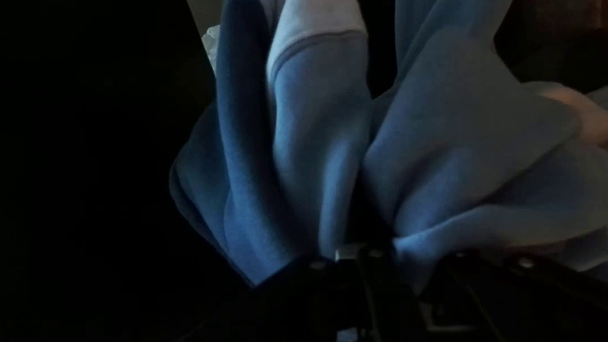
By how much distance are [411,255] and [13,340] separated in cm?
32.2

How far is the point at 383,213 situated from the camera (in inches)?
5.46

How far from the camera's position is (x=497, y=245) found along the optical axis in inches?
4.54

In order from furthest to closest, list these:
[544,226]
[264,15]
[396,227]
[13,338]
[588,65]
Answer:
[588,65] > [13,338] > [264,15] > [396,227] > [544,226]

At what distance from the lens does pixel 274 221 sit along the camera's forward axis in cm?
14.8

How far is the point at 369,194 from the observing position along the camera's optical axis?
141 millimetres

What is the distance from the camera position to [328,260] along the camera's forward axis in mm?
122

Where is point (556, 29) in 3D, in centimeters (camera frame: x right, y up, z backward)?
(27.3, 15.3, -44.0)

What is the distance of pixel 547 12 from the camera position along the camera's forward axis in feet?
1.455

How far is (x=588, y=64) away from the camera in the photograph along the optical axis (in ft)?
1.307

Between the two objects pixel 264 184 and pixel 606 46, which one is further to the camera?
pixel 606 46

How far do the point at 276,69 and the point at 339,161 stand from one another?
0.041 meters

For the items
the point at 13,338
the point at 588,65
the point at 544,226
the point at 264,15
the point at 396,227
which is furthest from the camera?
the point at 588,65

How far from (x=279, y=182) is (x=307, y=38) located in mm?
52

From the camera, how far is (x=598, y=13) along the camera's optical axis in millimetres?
416

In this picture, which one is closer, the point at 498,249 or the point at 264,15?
the point at 498,249

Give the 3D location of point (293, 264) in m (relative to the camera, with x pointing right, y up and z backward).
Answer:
(-0.003, -0.028, -0.120)

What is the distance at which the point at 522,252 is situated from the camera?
4.80 inches

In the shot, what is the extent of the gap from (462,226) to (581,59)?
389 millimetres

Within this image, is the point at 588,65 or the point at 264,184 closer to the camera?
the point at 264,184

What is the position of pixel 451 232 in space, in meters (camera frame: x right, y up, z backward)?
(0.043, -0.018, -0.117)

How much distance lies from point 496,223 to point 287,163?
0.236 feet

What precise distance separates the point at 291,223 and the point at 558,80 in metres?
0.367
